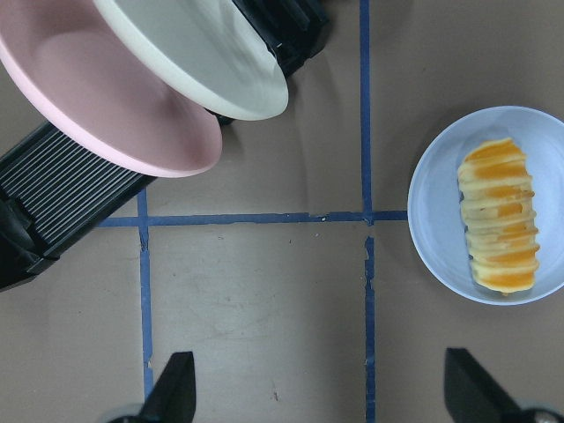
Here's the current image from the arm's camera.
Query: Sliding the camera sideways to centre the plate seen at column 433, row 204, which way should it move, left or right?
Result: Right.
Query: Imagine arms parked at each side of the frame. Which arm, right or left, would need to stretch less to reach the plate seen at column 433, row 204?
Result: Right.
